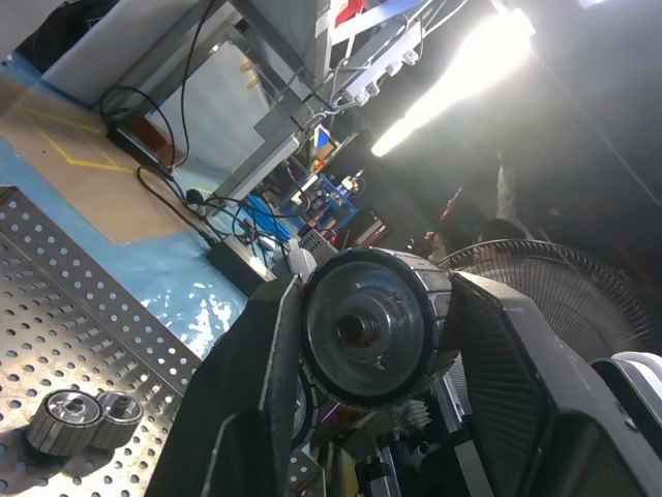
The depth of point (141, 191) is 73.9 centimeters.
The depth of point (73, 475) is 23.6 centimeters.
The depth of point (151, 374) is 35.6 centimeters.
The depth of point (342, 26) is 77.6 centimeters.
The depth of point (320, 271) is 9.7 centimeters.
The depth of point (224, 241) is 74.7 centimeters.
